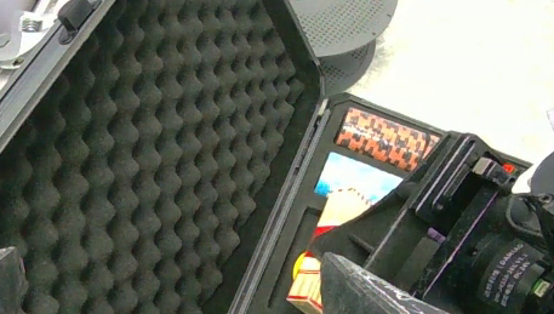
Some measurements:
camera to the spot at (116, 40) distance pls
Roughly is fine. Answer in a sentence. The depth is 30 cm.
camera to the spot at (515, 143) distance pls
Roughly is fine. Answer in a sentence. The depth is 56 cm.
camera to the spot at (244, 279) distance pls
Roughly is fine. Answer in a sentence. The depth is 37 cm.
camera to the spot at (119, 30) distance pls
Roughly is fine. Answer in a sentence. The depth is 30 cm.
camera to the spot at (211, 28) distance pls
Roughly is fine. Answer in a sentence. The depth is 38 cm.
